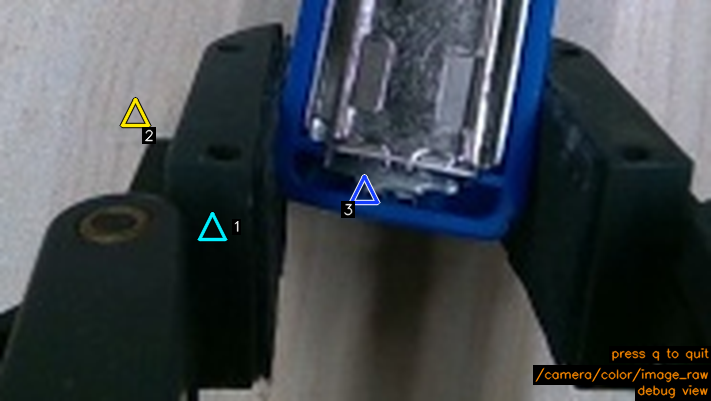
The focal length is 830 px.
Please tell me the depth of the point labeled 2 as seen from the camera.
About 11.3 centimeters
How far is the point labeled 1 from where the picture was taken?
About 7.6 centimeters
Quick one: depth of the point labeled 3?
About 9.0 centimeters
